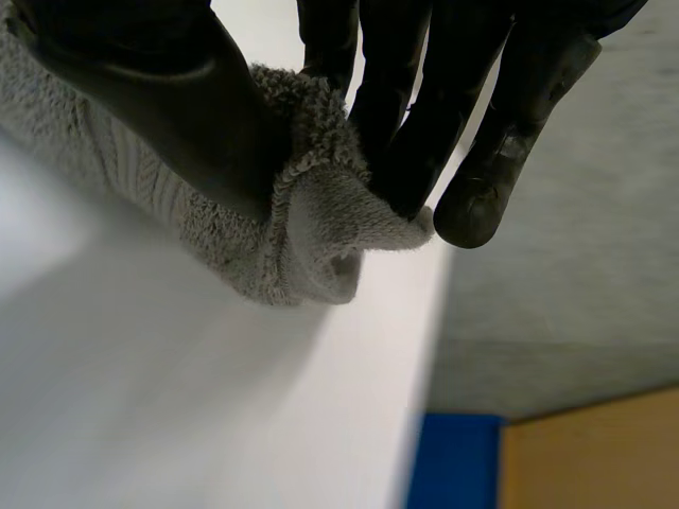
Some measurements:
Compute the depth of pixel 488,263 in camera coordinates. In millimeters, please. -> 721 millimeters or so.
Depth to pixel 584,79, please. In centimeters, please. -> Depth: 53 centimeters.
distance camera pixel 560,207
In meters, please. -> Roughly 0.63 meters.
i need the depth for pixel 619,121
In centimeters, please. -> Roughly 54 centimeters from the viewpoint.
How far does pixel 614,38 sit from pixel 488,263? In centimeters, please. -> Close to 36 centimeters.
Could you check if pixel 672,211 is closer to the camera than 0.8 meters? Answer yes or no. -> yes
